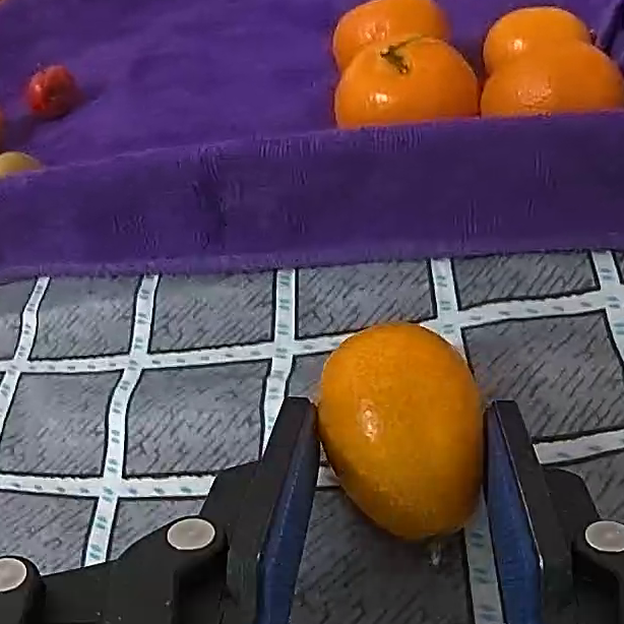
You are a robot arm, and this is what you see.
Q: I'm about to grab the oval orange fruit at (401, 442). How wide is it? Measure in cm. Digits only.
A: 3.0
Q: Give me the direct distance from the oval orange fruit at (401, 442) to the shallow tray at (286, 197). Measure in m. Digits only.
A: 0.078
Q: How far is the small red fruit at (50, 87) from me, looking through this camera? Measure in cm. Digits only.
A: 23.5
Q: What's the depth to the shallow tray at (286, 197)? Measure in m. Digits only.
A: 0.158
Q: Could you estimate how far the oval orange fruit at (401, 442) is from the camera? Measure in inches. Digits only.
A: 4.1
